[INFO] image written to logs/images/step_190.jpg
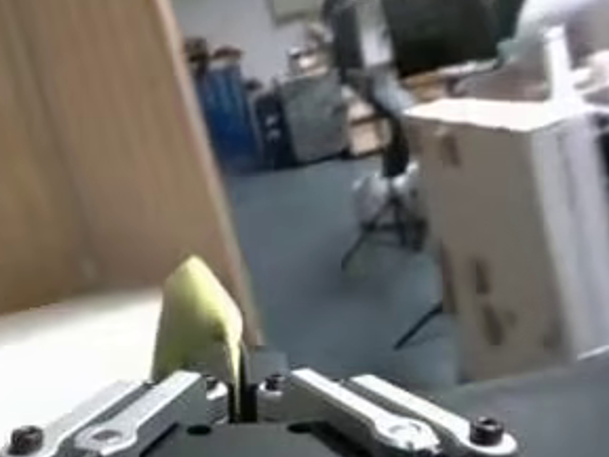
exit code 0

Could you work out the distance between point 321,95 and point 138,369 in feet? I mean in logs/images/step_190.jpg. 17.0 feet
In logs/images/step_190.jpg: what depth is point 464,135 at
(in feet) 4.9 feet
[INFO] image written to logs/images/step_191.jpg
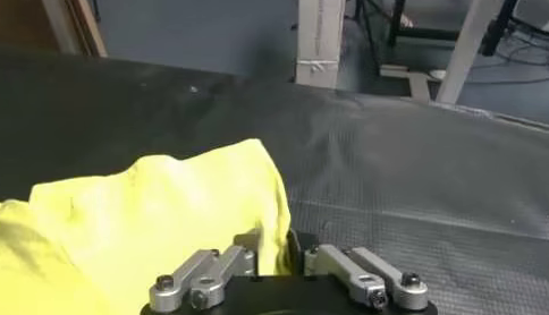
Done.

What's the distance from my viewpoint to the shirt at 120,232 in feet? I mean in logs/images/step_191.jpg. 0.8 feet
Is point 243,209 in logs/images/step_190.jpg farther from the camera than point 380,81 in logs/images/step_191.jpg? Yes
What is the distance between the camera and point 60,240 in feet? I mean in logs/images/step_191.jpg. 0.8 feet
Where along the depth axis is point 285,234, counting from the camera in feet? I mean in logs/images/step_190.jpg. 14.2 feet
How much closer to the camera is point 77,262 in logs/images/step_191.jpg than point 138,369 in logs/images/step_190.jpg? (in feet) 2.2 feet
